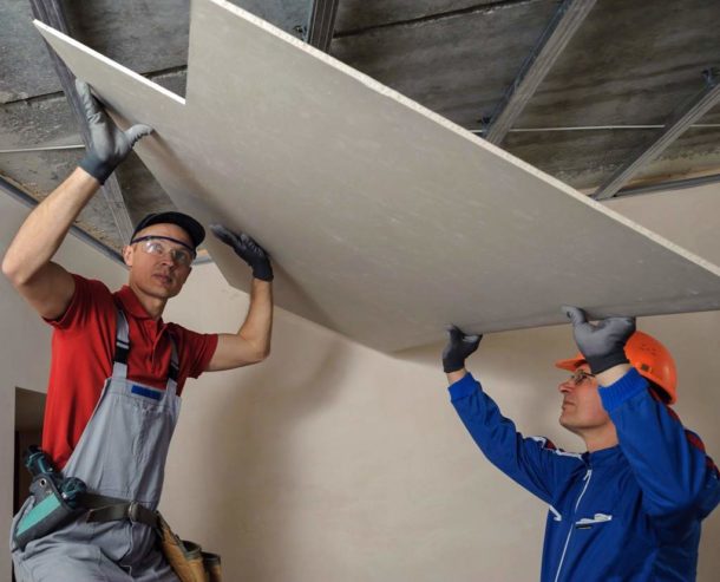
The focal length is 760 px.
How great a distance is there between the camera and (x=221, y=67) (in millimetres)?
1518

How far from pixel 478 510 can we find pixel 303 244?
1.64 m

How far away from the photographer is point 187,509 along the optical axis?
11.1ft

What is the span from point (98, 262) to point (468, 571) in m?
2.20

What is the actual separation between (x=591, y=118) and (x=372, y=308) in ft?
3.76

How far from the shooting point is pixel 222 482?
11.3 feet

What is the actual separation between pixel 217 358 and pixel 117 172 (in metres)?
0.92

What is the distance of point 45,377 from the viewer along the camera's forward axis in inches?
122

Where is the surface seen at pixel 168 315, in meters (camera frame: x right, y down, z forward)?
(-0.91, 0.12, 3.59)

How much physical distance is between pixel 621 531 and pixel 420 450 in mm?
1370

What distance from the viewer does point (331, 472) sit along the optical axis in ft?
11.3

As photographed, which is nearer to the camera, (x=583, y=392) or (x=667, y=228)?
(x=583, y=392)

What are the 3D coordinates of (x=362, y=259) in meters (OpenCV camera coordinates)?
(0.01, -0.10, 2.34)

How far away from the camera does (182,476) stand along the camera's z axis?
343cm

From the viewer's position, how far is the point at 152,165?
2.29 metres

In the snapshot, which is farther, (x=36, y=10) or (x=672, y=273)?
(x=36, y=10)

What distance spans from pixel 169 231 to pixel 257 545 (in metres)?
1.63

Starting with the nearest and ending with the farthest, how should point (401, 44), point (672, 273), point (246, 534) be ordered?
point (672, 273), point (401, 44), point (246, 534)

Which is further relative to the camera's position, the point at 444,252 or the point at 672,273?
the point at 444,252

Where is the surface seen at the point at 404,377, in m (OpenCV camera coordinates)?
(0.21, 0.40, 3.54)

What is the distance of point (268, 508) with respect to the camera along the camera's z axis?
3.41 m

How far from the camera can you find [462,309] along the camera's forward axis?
2.56 meters

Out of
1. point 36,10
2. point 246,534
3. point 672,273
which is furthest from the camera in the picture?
point 246,534
